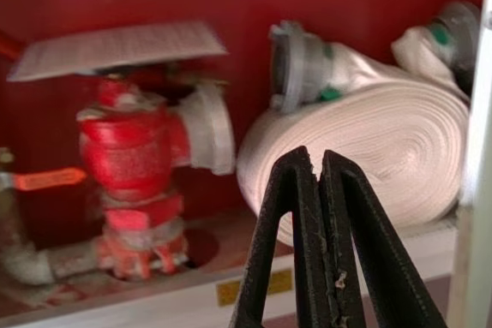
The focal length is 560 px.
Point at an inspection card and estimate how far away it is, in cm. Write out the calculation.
Position in the image: (117, 46)
Edges: (12, 65), (217, 34)
Size in the image = √((217 − 12)² + (65 − 34)²) = 207 px
Physical size ≈ 19.8 cm
Depth = focal length × physical size ÷ size in the image = 560 × 19.8 ÷ 207 = 53.6 cm
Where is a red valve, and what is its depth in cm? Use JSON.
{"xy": [129, 157], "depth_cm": 58.8}
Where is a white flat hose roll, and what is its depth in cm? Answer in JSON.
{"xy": [377, 147], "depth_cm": 66.6}
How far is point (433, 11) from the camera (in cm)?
73.7
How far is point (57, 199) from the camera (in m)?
0.682
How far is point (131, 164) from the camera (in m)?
0.590
